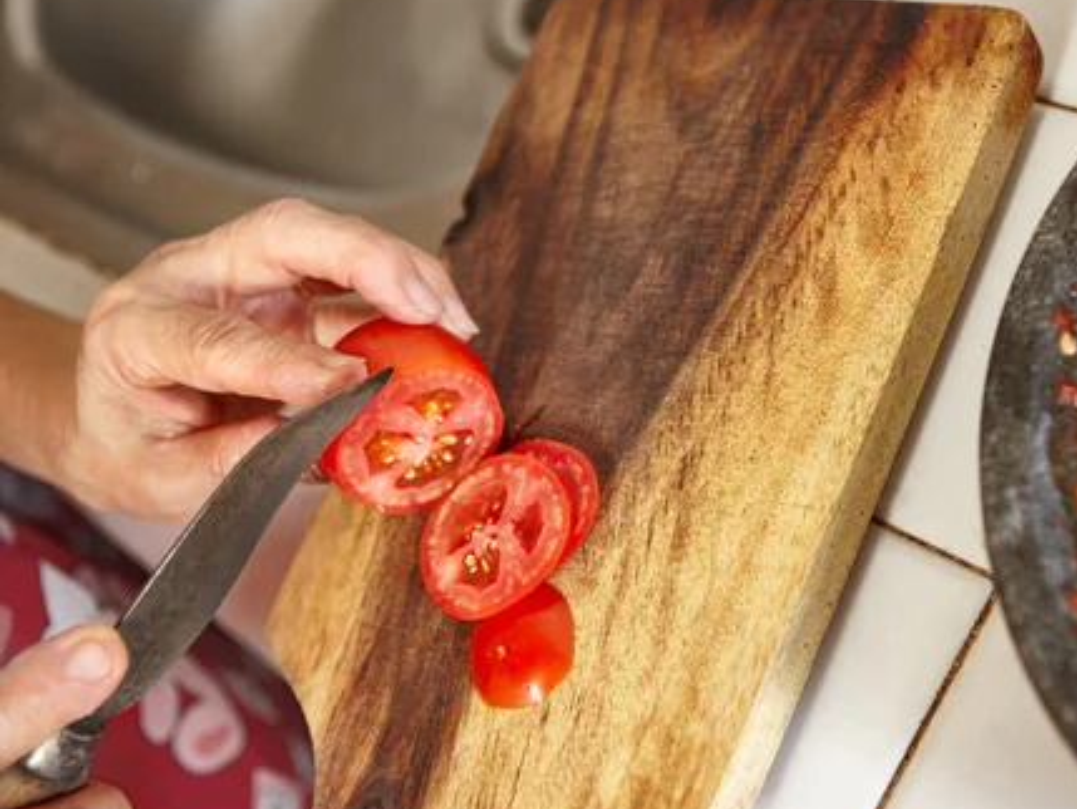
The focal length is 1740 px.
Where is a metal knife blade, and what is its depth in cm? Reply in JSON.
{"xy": [222, 543], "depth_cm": 47.9}
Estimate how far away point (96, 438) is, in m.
0.571
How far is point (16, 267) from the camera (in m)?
0.682
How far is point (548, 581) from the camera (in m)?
0.526
